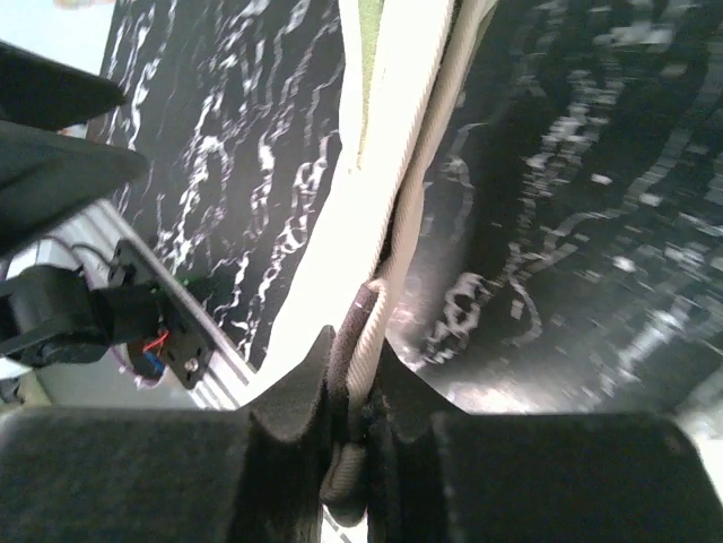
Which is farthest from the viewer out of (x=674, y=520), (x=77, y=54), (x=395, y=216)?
(x=77, y=54)

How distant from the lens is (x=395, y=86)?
0.104 metres

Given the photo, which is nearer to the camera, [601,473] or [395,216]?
[601,473]

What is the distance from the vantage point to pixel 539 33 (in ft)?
0.847

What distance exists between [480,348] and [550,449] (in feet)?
0.891

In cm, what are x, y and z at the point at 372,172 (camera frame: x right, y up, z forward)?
(0.2, 2.6, 10.9)

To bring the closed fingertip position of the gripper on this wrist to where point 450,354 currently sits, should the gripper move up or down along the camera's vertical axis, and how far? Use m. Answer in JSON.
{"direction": "down", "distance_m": 0.034}

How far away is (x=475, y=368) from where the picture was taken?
0.971ft

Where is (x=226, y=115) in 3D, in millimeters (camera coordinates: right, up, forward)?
(-129, 152, 418)

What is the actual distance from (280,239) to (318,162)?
0.249ft

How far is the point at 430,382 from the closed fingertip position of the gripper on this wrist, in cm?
18.3

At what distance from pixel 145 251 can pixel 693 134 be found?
0.515 meters

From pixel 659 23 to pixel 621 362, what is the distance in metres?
0.180

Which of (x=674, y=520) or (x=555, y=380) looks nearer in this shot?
(x=674, y=520)

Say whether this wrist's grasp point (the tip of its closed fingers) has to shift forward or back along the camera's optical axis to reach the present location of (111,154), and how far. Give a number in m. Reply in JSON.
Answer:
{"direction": "forward", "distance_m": 0.047}

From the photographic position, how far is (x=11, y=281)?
1.239 ft

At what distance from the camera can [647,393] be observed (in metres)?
0.240

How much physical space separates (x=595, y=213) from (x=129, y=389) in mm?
556

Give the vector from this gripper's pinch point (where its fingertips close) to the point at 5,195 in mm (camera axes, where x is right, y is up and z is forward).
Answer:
(-147, 54, 34)

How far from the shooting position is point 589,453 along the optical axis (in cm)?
3.1

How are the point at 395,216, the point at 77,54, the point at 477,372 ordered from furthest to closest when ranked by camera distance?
the point at 77,54
the point at 477,372
the point at 395,216

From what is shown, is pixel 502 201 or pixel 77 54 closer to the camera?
pixel 502 201

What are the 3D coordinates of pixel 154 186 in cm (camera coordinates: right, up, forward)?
(-23.4, 10.1, 49.5)

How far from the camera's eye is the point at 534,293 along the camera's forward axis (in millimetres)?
271

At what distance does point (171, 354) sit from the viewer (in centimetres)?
48.4

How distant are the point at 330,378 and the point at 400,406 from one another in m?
0.022

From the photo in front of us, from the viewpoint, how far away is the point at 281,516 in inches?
1.61
